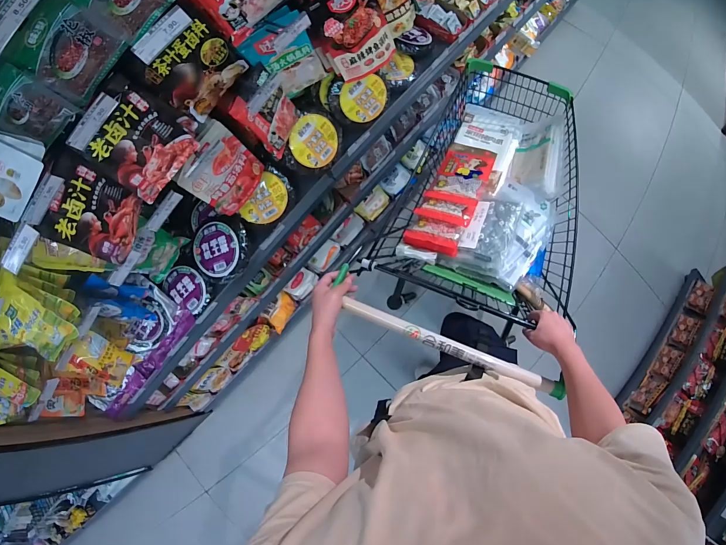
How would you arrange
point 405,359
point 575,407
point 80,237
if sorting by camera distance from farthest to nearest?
point 405,359
point 80,237
point 575,407

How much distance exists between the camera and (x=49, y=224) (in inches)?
18.00

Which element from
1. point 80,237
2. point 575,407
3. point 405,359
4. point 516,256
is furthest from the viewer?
point 405,359

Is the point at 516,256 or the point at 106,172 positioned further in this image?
the point at 516,256

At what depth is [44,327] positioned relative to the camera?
525 mm

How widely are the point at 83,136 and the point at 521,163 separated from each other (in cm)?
114.5

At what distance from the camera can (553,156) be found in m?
0.925

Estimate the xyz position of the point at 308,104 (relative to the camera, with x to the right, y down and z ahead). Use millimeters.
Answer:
(-150, -511, 1006)

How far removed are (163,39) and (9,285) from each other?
58.4 cm

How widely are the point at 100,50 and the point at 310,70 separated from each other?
1.784 feet

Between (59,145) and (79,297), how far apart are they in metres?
0.397

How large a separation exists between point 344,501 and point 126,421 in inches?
50.31

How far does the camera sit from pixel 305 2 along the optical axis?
66.0 cm

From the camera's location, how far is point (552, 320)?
2.120ft

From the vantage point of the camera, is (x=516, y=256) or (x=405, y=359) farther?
(x=405, y=359)

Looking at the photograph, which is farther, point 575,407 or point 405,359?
point 405,359

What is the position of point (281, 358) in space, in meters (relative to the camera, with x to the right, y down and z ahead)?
(-0.358, 0.391, 1.566)

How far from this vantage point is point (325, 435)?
0.490 m

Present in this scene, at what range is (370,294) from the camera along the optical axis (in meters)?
1.589

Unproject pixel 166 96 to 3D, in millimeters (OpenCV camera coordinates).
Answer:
(-374, -351, 571)

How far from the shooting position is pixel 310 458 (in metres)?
0.459

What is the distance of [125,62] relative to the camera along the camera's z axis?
0.472 m

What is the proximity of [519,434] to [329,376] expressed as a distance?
1.122 ft
